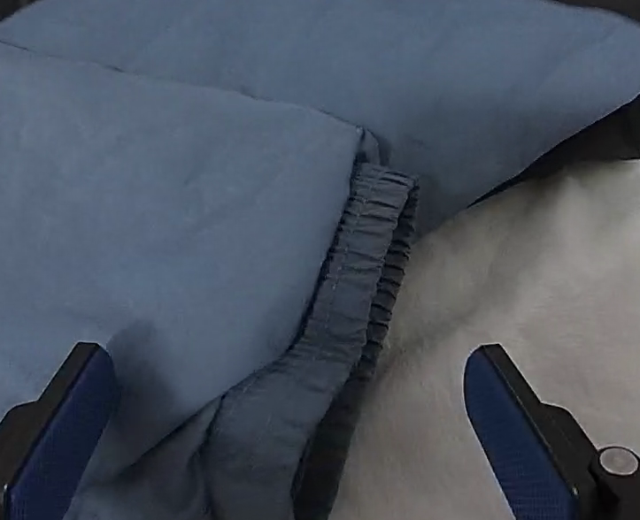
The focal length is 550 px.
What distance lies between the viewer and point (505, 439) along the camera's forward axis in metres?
0.094

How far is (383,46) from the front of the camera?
186 mm

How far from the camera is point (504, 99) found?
6.51 inches

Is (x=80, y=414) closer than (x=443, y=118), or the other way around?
(x=80, y=414)

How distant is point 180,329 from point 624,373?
120mm

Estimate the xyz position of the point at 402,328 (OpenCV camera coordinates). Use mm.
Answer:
(22, 19, 146)

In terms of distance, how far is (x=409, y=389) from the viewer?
0.136m

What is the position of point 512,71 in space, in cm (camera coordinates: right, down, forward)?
(6.7, -6.3, 17.0)

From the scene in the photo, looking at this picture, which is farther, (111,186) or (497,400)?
(111,186)

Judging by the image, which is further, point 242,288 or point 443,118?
point 443,118

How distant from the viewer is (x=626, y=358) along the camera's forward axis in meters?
0.136

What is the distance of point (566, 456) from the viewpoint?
0.077m

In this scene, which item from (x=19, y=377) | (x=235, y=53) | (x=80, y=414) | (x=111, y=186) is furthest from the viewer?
(x=235, y=53)

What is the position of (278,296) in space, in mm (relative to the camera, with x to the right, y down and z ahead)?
(-9, 8, 124)

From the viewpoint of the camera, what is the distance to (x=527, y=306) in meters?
0.147

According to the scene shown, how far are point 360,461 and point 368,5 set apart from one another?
0.168 metres

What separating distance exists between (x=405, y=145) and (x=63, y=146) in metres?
0.108

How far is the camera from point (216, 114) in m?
0.156

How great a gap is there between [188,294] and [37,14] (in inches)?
6.93

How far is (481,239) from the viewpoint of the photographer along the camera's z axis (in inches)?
6.27

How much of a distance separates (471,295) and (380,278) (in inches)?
1.47

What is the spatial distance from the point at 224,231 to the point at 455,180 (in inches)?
2.74

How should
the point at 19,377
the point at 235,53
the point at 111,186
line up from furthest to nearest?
the point at 235,53 → the point at 111,186 → the point at 19,377
